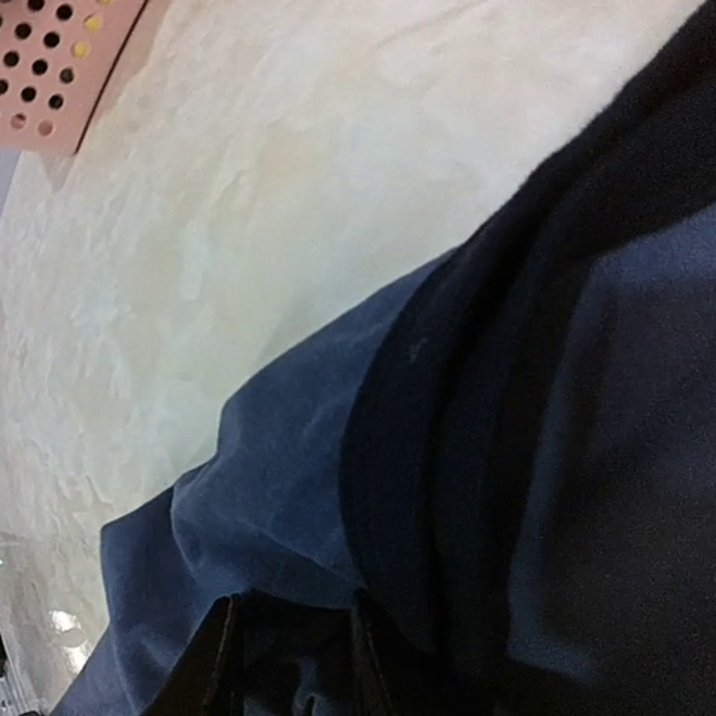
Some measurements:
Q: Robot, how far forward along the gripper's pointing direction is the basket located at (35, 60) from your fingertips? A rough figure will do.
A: That'd be 18 cm.
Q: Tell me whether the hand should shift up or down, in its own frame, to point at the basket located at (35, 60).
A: It's up in the gripper's frame.
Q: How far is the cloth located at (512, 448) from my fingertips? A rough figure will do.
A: 5 cm from the fingertips.
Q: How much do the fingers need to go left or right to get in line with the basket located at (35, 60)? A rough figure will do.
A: 12 cm to the left or so.
